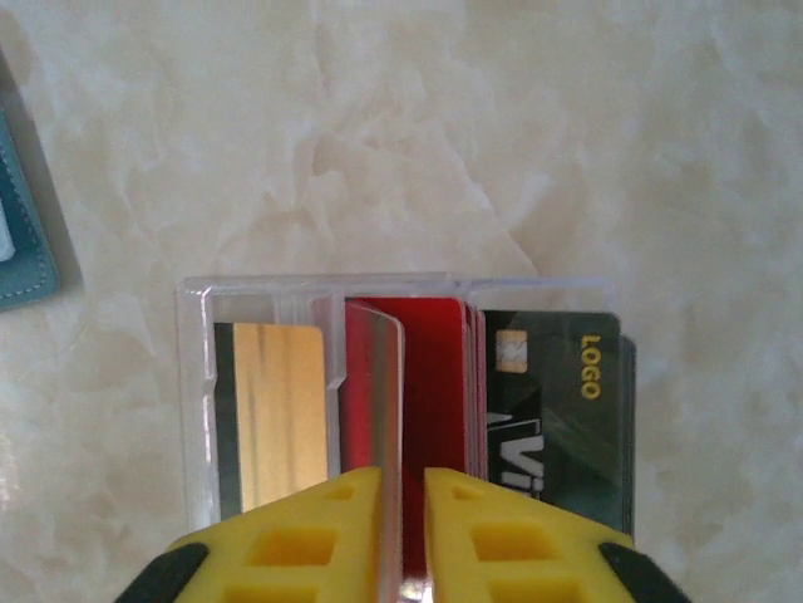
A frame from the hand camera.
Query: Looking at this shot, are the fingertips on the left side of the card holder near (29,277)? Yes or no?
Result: no
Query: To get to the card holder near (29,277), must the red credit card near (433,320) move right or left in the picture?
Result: left
